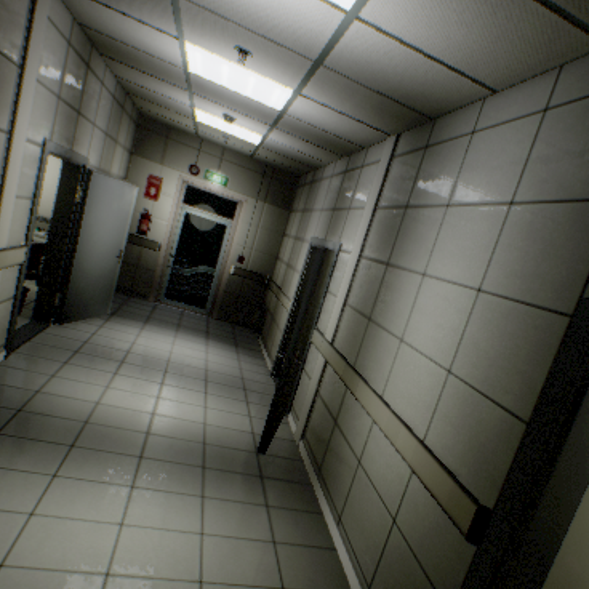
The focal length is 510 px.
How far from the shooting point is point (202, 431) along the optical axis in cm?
514

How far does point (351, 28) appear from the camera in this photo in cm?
327

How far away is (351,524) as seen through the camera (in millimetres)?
3490

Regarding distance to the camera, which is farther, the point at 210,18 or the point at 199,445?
the point at 199,445

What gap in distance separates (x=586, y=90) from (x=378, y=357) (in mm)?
2237

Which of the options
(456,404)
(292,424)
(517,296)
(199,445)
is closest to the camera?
(517,296)

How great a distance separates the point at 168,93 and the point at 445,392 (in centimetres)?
608

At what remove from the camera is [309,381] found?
227 inches

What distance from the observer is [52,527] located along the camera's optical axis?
3133mm

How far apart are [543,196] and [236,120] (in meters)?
5.74

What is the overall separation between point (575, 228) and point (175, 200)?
9.46 metres

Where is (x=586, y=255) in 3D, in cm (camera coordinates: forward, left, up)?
(201, -121, 16)

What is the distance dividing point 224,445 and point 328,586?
81.6 inches

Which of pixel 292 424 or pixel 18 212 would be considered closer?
pixel 18 212

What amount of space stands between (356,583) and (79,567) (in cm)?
163

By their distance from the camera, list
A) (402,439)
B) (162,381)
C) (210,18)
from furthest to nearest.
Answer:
(162,381) > (210,18) > (402,439)

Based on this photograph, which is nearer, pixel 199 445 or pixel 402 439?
pixel 402 439

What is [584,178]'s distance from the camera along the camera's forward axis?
86.1 inches

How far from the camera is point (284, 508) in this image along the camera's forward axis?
3.99 meters

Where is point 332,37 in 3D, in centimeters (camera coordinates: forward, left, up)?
(356, -28, 158)

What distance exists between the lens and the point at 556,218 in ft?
7.52

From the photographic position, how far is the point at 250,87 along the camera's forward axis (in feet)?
18.1

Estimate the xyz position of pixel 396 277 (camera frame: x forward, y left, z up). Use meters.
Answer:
(4.08, -0.83, 0.12)
